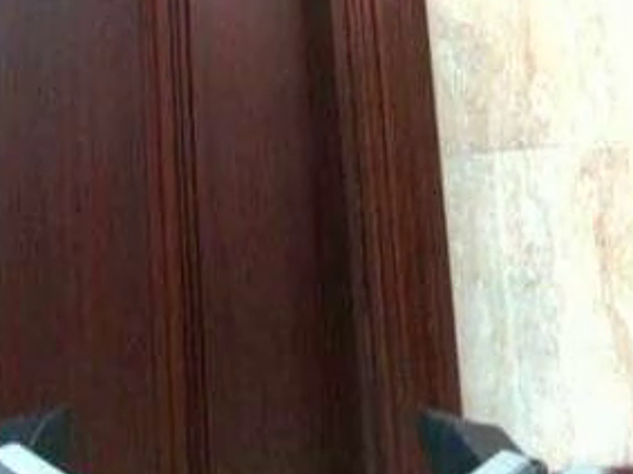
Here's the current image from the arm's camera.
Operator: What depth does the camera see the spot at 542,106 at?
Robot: Roughly 24.4 inches.
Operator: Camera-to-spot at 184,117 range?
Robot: Roughly 25.8 inches.
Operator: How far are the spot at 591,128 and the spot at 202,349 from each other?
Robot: Roughly 14.0 inches.
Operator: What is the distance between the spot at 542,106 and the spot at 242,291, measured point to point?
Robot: Roughly 11.0 inches.
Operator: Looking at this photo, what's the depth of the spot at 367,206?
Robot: Roughly 22.7 inches.
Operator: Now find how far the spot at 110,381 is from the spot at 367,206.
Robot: Roughly 9.9 inches.
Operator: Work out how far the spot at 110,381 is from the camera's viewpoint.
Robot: Roughly 24.5 inches.
